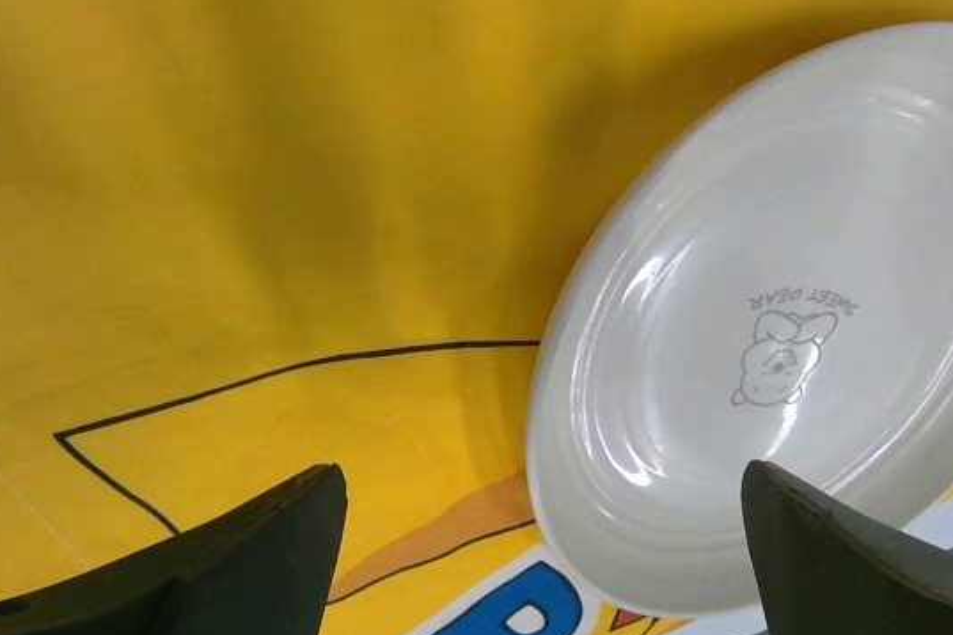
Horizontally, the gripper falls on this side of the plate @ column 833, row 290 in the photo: left
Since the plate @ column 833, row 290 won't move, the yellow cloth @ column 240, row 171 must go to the right in the image to meet it.
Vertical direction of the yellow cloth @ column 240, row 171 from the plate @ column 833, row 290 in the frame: up
